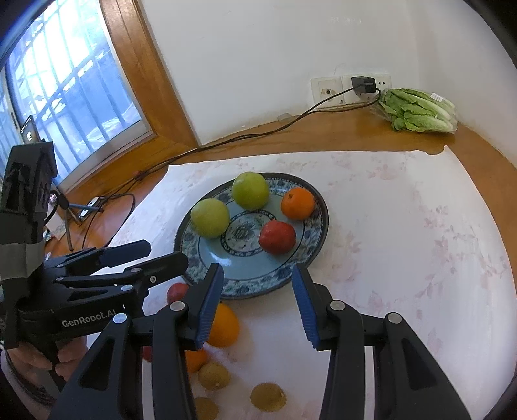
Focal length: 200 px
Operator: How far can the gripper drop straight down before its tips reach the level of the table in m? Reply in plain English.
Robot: I'd estimate 0.05 meters.
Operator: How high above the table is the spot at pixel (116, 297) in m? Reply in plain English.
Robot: It's 0.10 meters up.
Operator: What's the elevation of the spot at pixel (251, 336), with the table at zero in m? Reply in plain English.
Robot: It's 0.00 meters up.
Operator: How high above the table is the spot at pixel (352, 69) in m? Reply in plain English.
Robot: Its height is 0.11 meters.
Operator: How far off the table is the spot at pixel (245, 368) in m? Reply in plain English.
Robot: It's 0.00 meters up.
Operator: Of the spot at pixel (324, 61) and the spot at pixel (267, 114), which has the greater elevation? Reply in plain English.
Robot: It's the spot at pixel (324, 61).
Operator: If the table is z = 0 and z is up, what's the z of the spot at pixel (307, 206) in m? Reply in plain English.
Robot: Its height is 0.03 meters.
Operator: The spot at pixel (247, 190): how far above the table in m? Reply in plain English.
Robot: Its height is 0.04 meters.
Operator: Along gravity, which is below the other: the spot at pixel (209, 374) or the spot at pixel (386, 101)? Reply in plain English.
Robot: The spot at pixel (209, 374) is lower.
